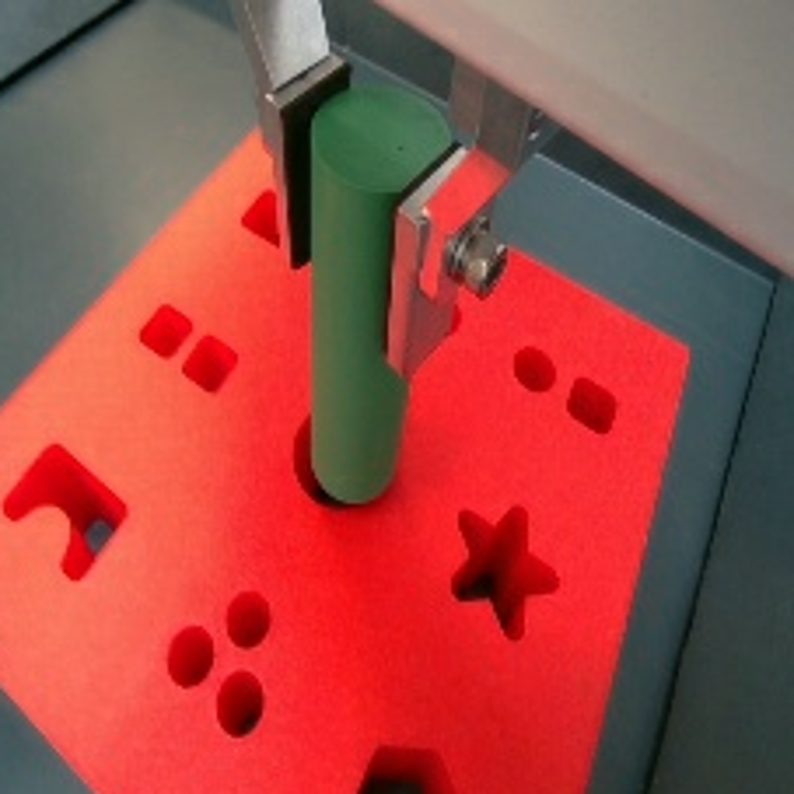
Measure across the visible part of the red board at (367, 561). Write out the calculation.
True span ≈ 23.4 cm
Opposite edges: (4, 406), (612, 666)
Span in pixels = √((612 - 4)² + (666 - 406)²) = 661 px
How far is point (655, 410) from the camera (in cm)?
22.1
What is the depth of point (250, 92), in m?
0.397
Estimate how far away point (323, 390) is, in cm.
16.2
